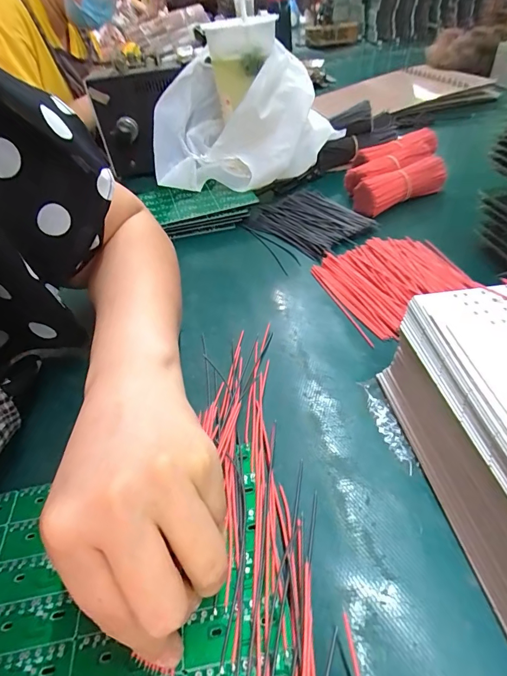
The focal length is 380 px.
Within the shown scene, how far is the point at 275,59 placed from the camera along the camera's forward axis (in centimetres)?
42.4

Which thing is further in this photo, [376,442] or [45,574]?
[376,442]

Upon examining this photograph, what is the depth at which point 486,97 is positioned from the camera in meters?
0.687

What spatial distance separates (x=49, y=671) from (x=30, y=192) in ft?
0.784

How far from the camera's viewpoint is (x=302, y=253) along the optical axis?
0.395m

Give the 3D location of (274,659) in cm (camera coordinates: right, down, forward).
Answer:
(0.9, 13.3, 15.7)

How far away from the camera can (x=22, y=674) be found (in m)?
0.162

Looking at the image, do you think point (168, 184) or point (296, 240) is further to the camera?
point (168, 184)

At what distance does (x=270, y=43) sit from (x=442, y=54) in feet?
1.826

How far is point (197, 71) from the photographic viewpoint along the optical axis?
0.476 meters

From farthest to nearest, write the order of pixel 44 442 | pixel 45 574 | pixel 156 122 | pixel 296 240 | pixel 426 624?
1. pixel 156 122
2. pixel 296 240
3. pixel 44 442
4. pixel 45 574
5. pixel 426 624

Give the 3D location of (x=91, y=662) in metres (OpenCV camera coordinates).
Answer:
(-0.070, 0.140, 0.163)

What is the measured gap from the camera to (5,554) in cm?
19.9

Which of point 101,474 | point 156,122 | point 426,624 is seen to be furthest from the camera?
point 156,122

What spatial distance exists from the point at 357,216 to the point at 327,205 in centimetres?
4.4

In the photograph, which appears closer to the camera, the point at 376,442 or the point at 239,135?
the point at 376,442

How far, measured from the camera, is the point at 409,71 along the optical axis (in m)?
0.786

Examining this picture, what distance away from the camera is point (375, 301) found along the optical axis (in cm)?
32.3

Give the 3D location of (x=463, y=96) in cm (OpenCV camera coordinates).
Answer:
(36.9, -42.4, 66.5)

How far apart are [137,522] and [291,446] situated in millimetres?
120

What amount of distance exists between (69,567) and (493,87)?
900 millimetres

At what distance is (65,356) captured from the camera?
1.058 ft

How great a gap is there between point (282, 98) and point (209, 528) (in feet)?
1.477
